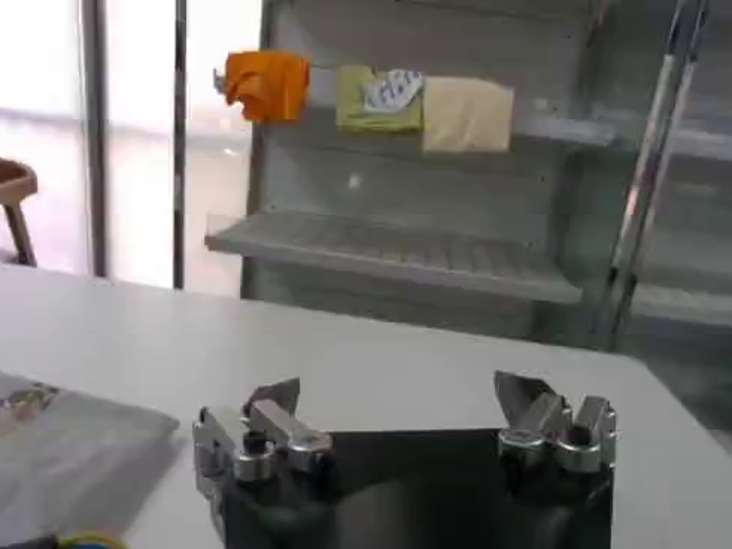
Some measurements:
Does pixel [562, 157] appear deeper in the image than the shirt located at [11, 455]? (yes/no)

yes

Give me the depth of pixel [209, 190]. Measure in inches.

about 64.0 inches

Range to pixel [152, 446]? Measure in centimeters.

about 36.0 centimeters

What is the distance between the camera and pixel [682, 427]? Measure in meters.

about 0.462 meters

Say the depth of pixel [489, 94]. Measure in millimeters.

about 1043 millimeters

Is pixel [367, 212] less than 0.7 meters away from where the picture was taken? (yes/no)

no

